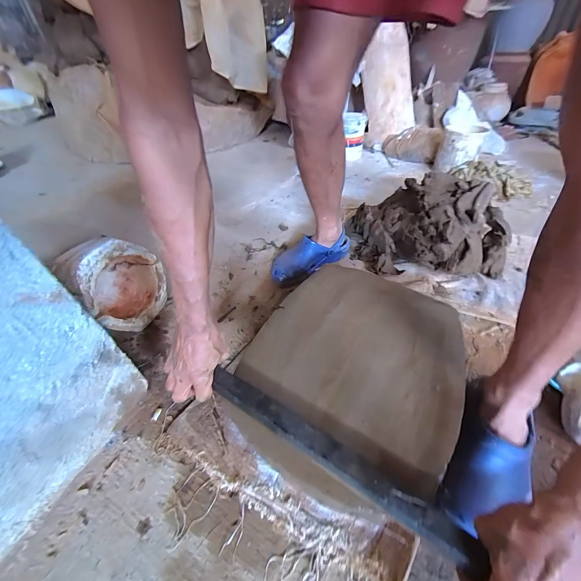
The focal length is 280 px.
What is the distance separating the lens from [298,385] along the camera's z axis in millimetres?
445

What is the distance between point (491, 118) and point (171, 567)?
237.9cm

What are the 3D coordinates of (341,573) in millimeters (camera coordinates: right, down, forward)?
(67, 375, 364)

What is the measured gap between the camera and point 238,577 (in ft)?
1.205

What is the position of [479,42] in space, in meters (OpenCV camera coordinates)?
(1.030, -1.352, 1.503)

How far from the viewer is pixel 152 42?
212mm

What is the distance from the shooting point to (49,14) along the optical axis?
1297 millimetres

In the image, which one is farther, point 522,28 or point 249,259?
point 522,28

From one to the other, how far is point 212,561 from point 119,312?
0.530 metres

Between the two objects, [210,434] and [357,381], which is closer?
[357,381]

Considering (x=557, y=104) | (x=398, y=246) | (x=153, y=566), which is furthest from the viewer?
(x=557, y=104)

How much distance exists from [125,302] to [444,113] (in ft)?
5.456

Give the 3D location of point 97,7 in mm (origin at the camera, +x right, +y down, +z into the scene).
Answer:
(-143, -210, 204)

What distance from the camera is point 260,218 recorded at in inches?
40.42

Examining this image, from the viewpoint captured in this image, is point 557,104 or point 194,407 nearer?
point 194,407

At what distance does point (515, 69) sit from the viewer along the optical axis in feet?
5.776

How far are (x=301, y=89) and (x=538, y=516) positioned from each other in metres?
0.559

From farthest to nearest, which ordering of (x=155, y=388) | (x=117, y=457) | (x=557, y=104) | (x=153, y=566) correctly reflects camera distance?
(x=557, y=104), (x=155, y=388), (x=117, y=457), (x=153, y=566)

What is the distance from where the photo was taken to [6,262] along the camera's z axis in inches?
11.63

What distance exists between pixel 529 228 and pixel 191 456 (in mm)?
1289

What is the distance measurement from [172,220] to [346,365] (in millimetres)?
340

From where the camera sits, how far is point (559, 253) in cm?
31.0

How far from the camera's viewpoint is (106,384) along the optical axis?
0.463 m
